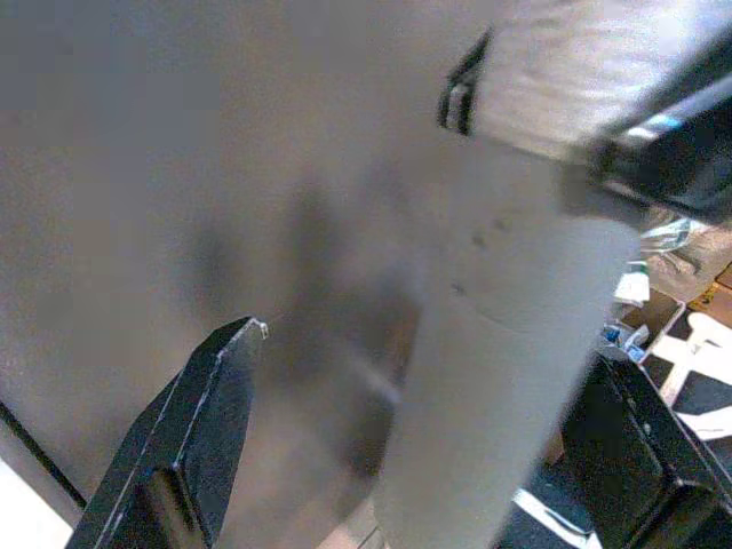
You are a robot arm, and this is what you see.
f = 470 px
How far from the spot at (158, 404) is the spot at (482, 525)? I need it in centimeters.
Answer:
Around 7.8 cm.
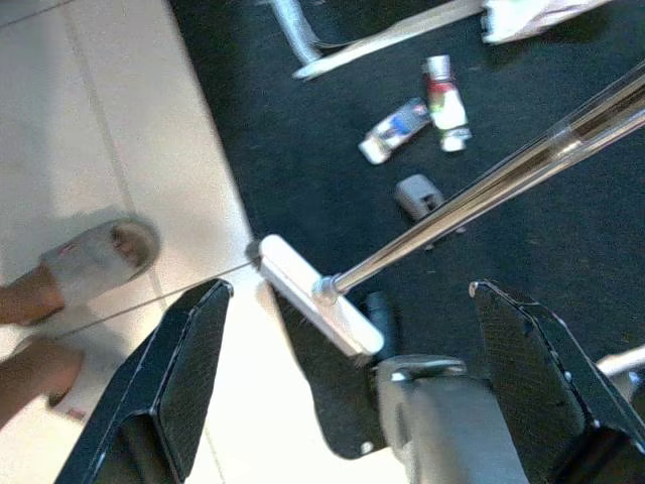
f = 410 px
How far from the spot at (535, 36) is the spot at (96, 229)? I need it in centimeters.
Answer:
Around 77.6 cm.
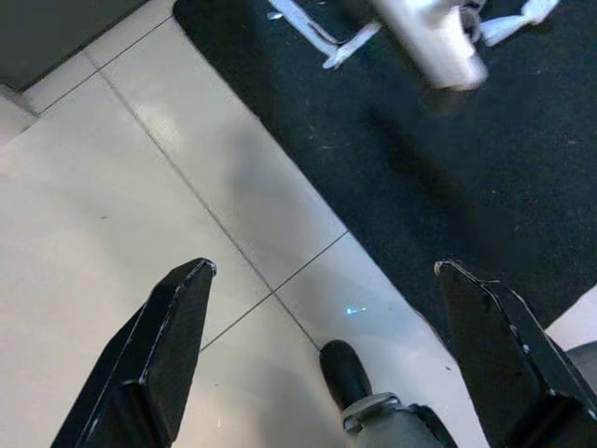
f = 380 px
How far from the spot at (409, 305) is the spot at (391, 169)? I need it in centimeters.
Answer:
Around 24.4 cm.
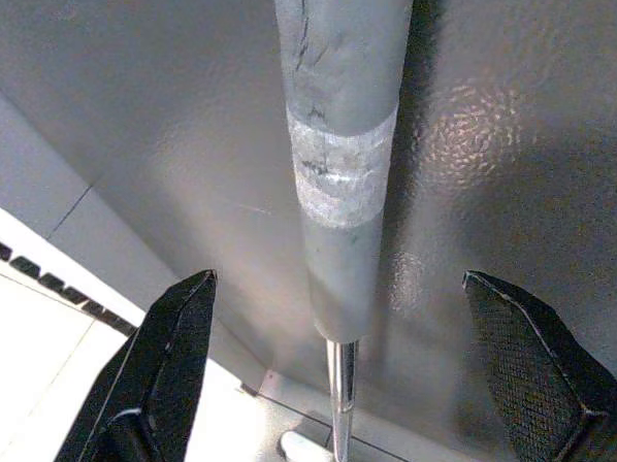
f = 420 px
How far from the spot at (495, 27) is the spot at (587, 135)? I need it in centimeters.
Answer:
Around 3.2 cm.
